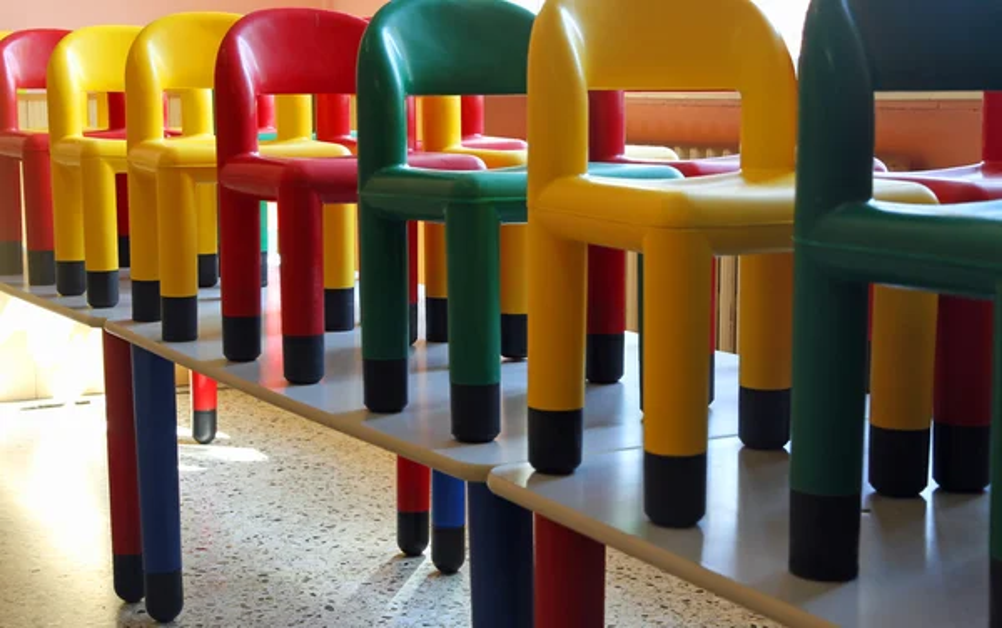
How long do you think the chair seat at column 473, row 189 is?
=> 0.3 m
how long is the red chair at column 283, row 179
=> 0.5 m
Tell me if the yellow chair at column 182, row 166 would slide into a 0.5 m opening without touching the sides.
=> Yes
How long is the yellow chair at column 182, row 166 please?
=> 0.4 m
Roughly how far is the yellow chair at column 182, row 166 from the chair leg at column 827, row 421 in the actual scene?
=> 1.3 m
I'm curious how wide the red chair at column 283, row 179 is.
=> 0.3 m
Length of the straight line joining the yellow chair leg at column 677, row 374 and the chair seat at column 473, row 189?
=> 0.4 m
